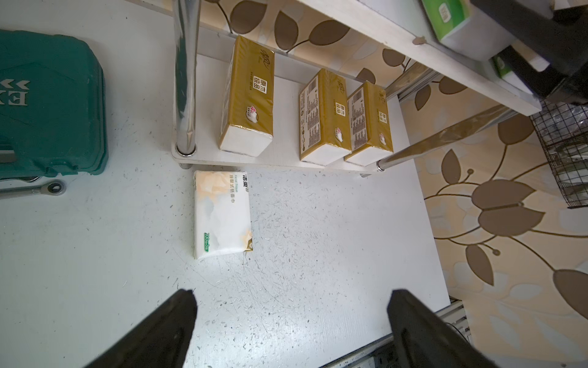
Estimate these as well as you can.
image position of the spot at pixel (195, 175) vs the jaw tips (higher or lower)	Higher.
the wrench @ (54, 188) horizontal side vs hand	Left.
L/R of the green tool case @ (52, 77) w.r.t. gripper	Left.
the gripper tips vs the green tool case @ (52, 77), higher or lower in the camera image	Lower.
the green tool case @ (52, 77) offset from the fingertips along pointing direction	25 cm.
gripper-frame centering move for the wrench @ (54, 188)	34 cm left / 5 cm down.
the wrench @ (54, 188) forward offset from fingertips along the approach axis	20 cm.
